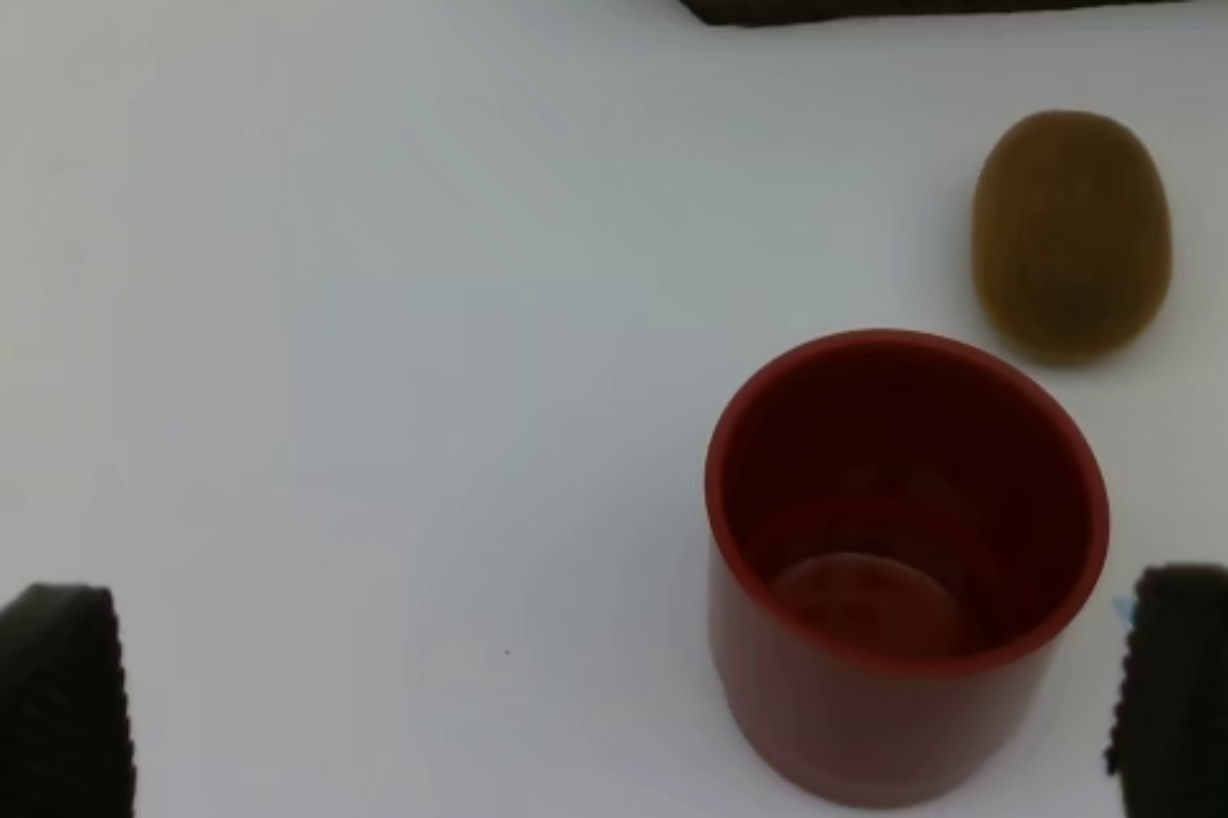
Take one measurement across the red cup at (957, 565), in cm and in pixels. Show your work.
True size ≈ 8.0 cm
Endpoints: (713, 574), (1102, 561)
Apparent size = √((1102 − 713)² + (574 − 561)²) = 389 px
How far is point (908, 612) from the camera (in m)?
0.393
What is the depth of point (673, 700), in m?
0.392
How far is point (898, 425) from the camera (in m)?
0.372
